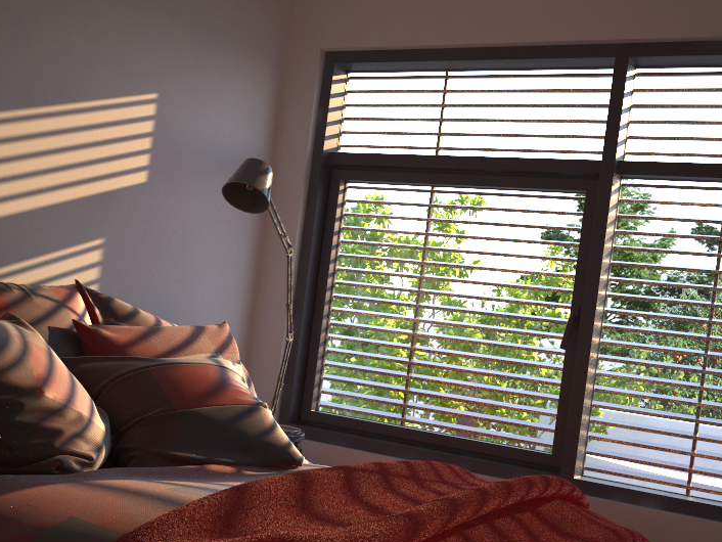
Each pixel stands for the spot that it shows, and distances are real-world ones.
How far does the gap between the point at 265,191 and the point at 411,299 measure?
112 centimetres

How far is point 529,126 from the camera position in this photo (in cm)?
423

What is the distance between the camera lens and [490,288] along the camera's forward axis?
4.22m

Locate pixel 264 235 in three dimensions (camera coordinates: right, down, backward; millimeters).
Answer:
(-489, -176, -4655)

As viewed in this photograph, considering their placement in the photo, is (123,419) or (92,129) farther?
(92,129)

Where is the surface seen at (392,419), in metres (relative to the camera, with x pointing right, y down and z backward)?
(0.15, 0.73, -4.38)

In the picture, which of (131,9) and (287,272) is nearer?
(131,9)

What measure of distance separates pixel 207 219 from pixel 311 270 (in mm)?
619

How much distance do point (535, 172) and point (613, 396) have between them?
1071 mm

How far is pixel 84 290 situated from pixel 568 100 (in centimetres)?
227

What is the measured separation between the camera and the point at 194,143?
4.15 m

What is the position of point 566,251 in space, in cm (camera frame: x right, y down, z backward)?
(92, -9, -406)

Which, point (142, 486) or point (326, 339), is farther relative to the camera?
point (326, 339)

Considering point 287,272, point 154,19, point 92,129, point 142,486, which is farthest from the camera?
point 287,272

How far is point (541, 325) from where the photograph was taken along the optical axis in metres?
4.07

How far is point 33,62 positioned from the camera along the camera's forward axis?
3.37m

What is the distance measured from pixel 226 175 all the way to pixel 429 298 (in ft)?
3.68

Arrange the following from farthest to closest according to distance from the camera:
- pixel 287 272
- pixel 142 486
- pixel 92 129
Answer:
pixel 287 272
pixel 92 129
pixel 142 486

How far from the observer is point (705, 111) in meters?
3.85

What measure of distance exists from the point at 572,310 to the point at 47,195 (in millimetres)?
2205

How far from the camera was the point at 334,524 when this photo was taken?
188 cm

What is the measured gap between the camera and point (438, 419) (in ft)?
14.0

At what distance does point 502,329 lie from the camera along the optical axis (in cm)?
416
